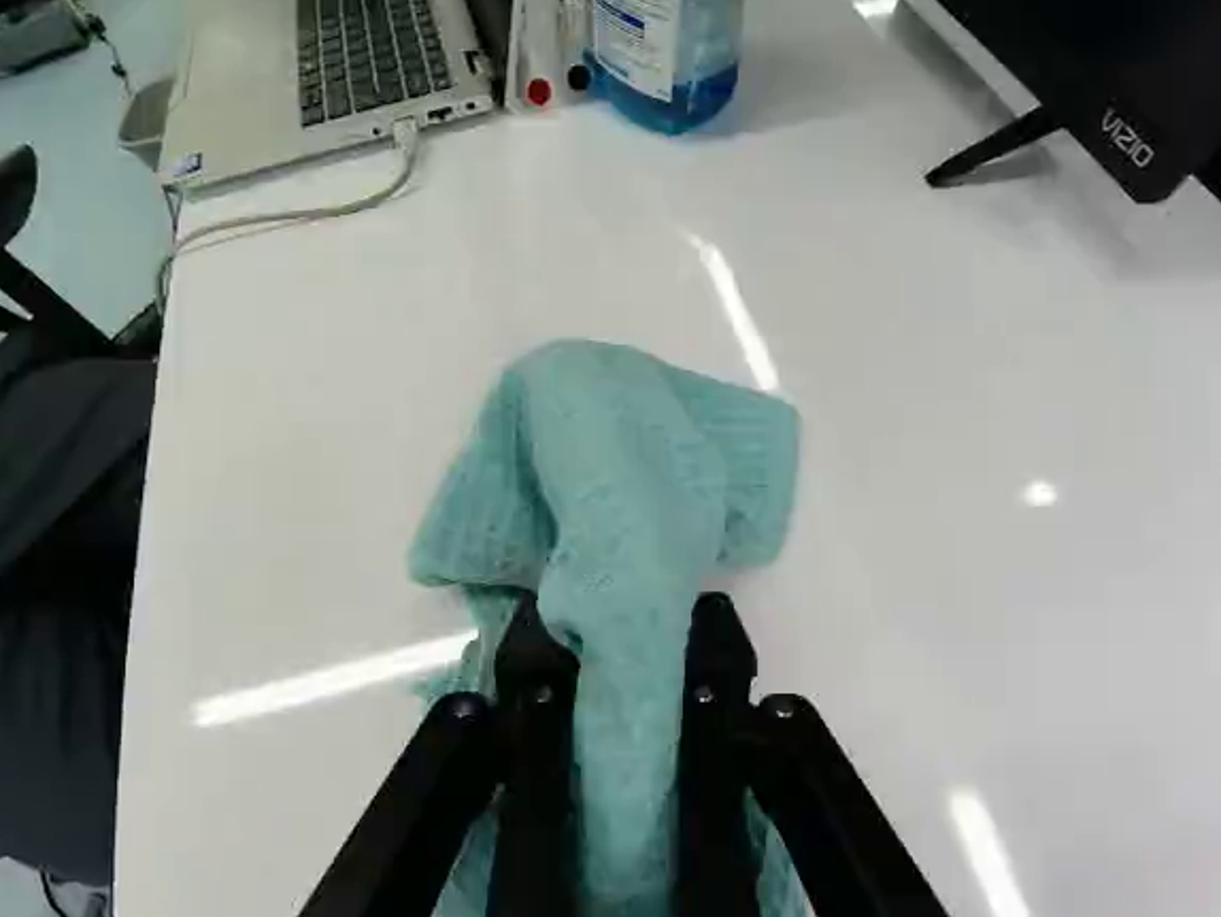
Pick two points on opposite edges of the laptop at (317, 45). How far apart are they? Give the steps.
Physical size ≈ 22.1 cm
Edges: (175, 83), (465, 7)
Apparent size = √((465 - 175)² + (83 - 7)²) = 300 px
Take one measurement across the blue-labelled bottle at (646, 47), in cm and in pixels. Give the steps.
Physical size ≈ 8.9 cm
Edges: (592, 47), (741, 47)
Apparent size = 741 - 592 = 149 px
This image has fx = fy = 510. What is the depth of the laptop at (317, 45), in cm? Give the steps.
Distance = focal length × physical size / apparent size = 510 × 22.1 / 300 = 37.6 cm
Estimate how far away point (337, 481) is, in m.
0.236
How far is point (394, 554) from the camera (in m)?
0.220
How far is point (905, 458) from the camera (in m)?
0.225
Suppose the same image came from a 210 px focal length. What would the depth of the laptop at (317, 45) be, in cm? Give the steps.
Distance = focal length × physical size / apparent size = 210 × 22.1 / 300 = 15.5 cm
